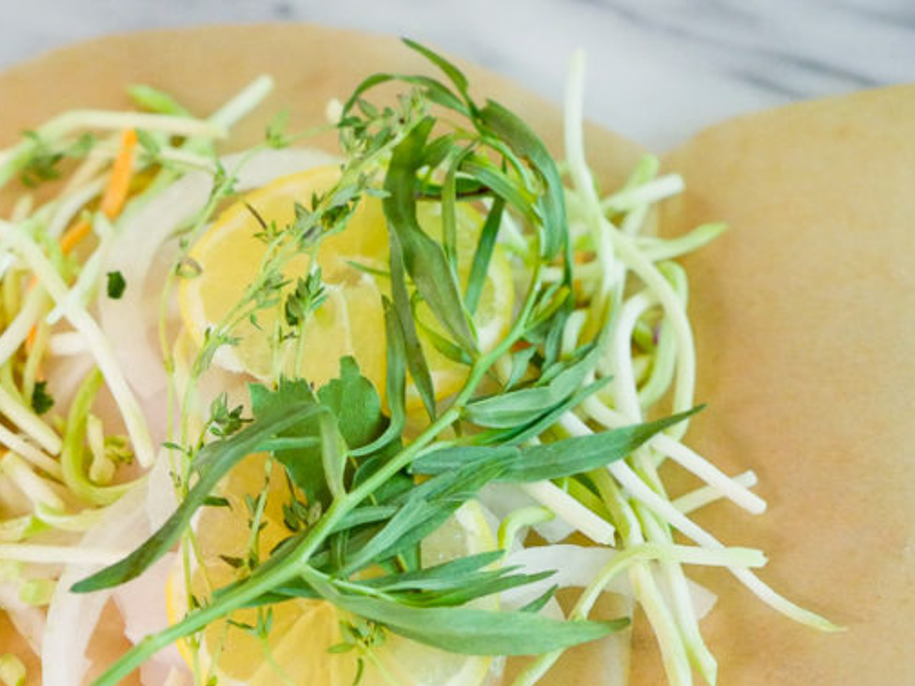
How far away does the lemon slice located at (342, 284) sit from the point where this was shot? Around 34.7 centimeters.
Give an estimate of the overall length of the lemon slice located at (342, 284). I make the lemon slice located at (342, 284) about 5.9 centimeters.
